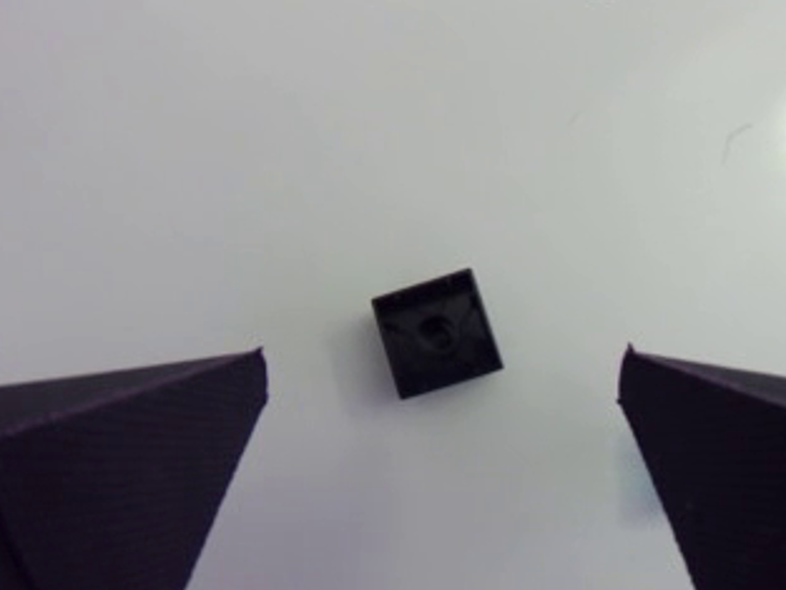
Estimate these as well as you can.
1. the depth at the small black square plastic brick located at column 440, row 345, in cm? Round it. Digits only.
17
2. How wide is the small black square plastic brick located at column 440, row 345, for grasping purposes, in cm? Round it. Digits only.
3
